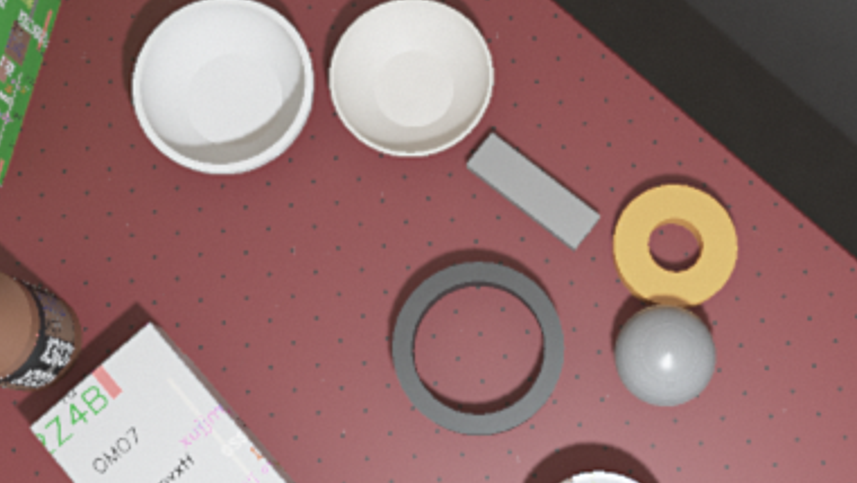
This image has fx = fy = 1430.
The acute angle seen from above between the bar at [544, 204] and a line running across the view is 39 deg.
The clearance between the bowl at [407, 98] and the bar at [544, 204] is 14 millimetres.
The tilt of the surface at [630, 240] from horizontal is 1 deg.
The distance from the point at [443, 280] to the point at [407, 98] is 118 millimetres.
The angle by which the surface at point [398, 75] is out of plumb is 90 deg.
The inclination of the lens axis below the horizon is 80 deg.
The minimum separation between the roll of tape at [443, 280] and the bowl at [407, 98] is 66 millimetres.
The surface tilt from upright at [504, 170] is 90 deg.
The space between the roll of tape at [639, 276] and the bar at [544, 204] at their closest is 11 millimetres.
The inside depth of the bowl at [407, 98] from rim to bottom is 26 millimetres.
